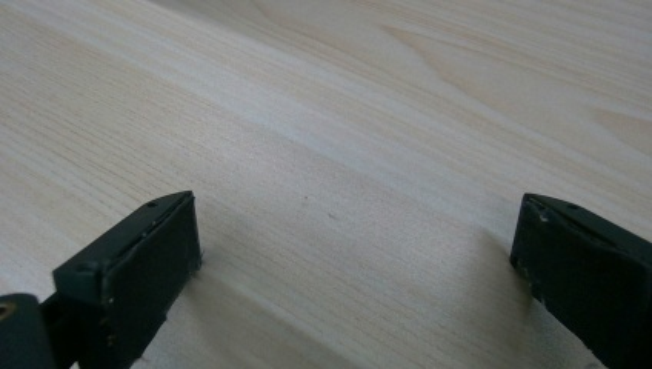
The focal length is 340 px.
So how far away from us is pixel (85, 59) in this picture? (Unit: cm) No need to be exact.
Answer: 14 centimetres.
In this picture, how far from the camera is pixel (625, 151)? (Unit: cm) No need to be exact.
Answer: 12 centimetres.
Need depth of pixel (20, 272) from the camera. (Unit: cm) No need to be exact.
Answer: 10 centimetres.
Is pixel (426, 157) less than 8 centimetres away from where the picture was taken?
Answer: No.
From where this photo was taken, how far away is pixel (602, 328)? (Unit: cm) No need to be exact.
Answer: 6 centimetres.
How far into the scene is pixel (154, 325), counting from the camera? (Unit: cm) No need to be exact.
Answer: 7 centimetres.
